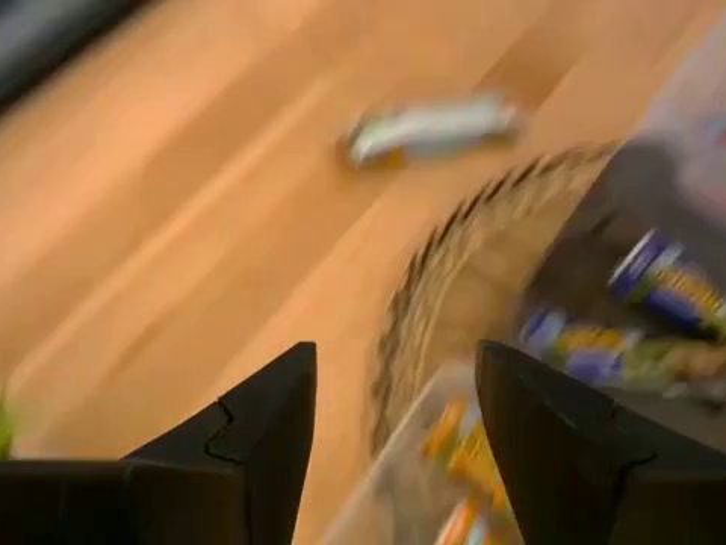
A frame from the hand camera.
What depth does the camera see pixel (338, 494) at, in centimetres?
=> 26.2 cm
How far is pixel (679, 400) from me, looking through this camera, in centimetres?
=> 28.5 cm
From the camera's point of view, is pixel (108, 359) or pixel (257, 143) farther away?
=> Pixel (257, 143)
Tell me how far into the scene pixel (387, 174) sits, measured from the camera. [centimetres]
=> 33.9 cm
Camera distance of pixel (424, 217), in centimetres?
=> 33.0 cm
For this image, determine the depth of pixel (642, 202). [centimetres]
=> 28.5 cm
